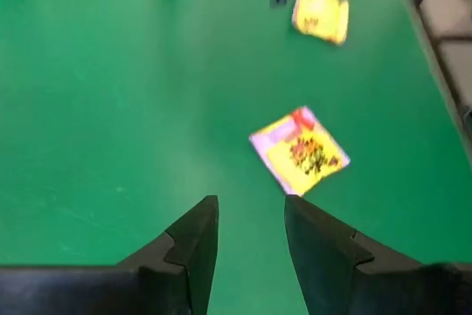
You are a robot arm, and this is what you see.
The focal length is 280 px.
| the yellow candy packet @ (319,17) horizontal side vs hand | right |
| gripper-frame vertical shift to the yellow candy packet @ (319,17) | 10.5 cm up |
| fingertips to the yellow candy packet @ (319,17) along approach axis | 31.9 cm |
